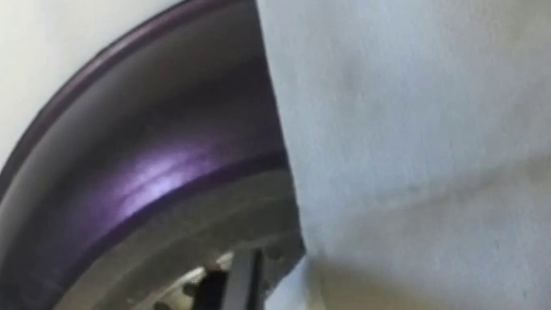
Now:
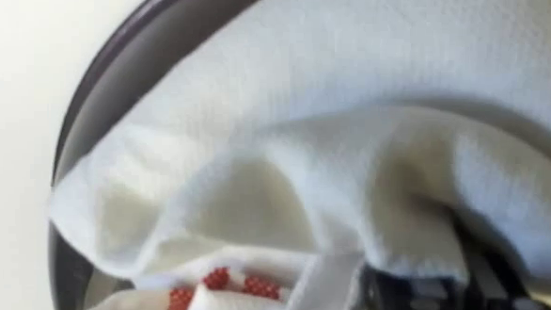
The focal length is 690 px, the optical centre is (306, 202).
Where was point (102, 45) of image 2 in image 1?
[121, 42]
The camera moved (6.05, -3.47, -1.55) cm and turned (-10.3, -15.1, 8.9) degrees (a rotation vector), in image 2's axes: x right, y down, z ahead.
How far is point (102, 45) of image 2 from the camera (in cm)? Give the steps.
In image 1: (121, 42)
Lens distortion: small
Without the rotation = (121, 42) rotated by (10.3, 15.1, -8.9) degrees = (270, -69)
Disparity in x = 270 - 102 = 168 px
Pixels from centre = 270 - 306 = -36 px
Depth = (focal length * move right - pixels from centre * move ahead) / disparity = (690 * 6.05 - (-36) * (-1.55)) / 168 = (4174.5 - 55.8) / 168 = 4118.7 / 168 = 24.5 cm
